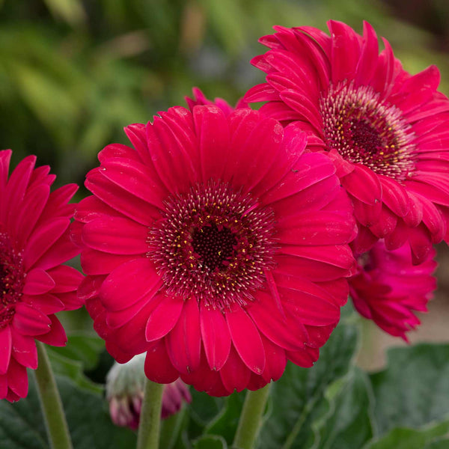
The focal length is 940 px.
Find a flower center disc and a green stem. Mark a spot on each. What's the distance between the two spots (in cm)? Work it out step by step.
Flower center disc: pixel (212, 245), depth ≈ 34.8 cm
Green stem: pixel (51, 402), depth ≈ 33.5 cm
Gap in the image plane ≈ 8.0 cm
Depth gap = 34.8 - 33.5 = 1.3 cm
Straight-line distance = sqrt(gap in the image plane^2 + depth gap^2) = sqrt(8.0^2 + 1.3^2) = 8.1 cm
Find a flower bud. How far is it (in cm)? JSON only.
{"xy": [134, 393], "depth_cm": 36.1}
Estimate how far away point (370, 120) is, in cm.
35.4
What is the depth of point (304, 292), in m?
0.30
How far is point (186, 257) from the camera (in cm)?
33.1
